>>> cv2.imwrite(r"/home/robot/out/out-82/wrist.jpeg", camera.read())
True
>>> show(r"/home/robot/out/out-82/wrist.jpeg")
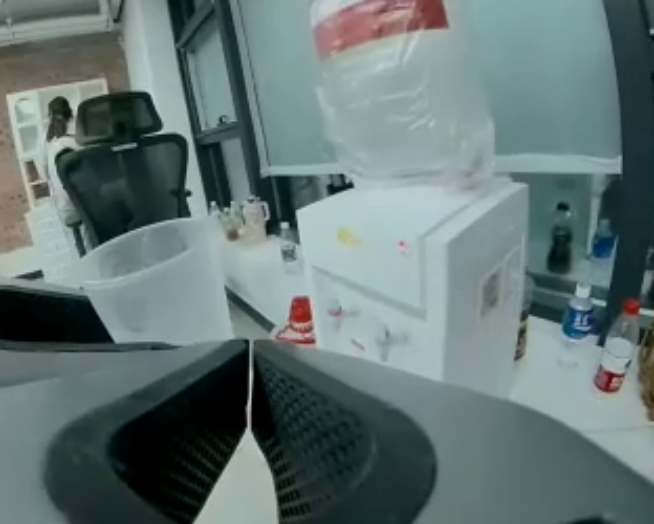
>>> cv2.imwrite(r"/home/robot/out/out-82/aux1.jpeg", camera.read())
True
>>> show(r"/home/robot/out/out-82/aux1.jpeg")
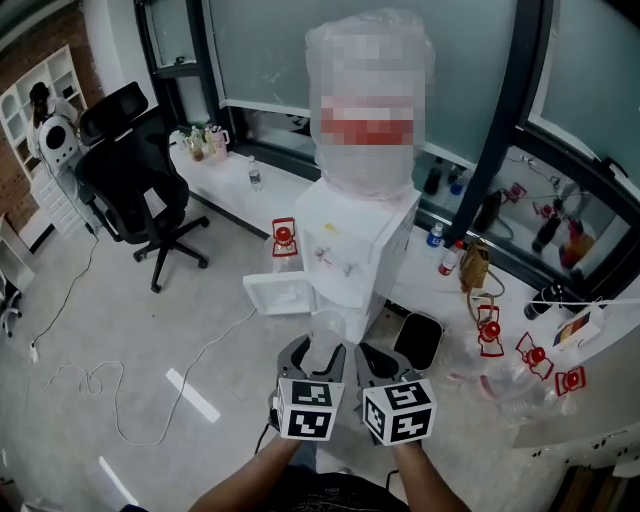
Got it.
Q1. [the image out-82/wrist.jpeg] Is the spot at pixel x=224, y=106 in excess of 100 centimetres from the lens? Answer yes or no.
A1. yes

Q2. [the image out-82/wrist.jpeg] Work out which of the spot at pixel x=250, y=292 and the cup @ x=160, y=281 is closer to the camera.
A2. Pretty sure it's the cup @ x=160, y=281.

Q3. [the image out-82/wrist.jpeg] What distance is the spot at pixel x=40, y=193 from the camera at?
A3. It's roughly 221 centimetres from the lens.

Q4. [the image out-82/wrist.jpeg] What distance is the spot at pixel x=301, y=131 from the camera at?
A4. About 143 centimetres from the camera.

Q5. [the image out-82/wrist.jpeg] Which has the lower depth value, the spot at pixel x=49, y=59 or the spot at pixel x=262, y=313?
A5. Looks like the spot at pixel x=262, y=313.

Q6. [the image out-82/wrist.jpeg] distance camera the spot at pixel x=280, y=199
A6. 186 centimetres, roughly.

